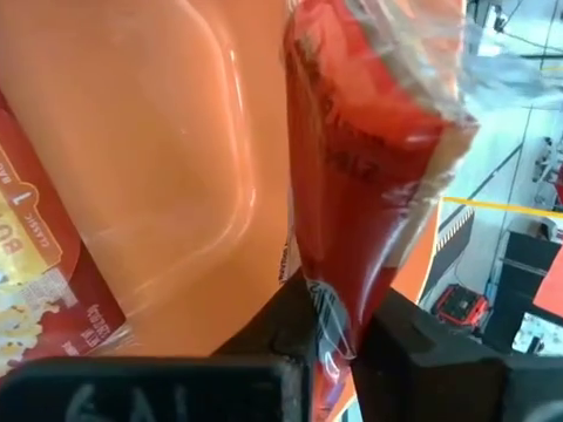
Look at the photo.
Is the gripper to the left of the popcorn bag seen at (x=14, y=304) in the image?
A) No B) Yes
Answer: A)
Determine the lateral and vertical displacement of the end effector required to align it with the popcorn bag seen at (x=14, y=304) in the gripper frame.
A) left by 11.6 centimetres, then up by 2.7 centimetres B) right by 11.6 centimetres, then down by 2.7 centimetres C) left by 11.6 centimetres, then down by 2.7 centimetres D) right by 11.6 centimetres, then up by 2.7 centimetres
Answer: C)
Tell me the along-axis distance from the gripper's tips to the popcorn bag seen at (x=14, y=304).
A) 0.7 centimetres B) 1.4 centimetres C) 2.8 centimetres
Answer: C)
